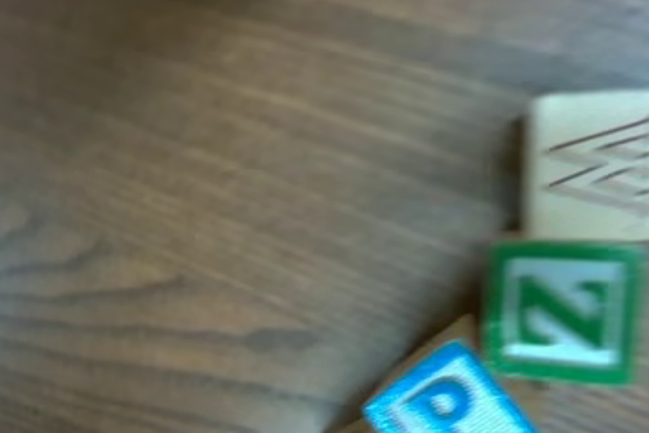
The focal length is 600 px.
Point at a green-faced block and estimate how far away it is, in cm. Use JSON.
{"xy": [565, 284], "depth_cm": 12.5}
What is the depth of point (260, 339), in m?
0.19
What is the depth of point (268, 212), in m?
0.18
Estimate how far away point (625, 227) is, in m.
0.12
